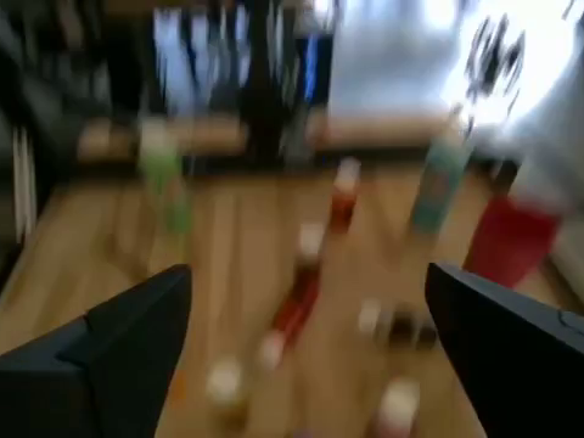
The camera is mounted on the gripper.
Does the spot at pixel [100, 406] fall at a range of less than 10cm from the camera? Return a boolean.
true
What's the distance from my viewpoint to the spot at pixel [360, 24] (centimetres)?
Roughly 340.7cm from the viewpoint.
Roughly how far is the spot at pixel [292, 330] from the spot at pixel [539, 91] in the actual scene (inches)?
Roughly 111.4in.
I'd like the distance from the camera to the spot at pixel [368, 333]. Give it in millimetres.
About 465mm from the camera.
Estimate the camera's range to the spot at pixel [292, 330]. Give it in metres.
0.441m from the camera.
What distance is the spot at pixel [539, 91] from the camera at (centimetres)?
257.4cm from the camera.
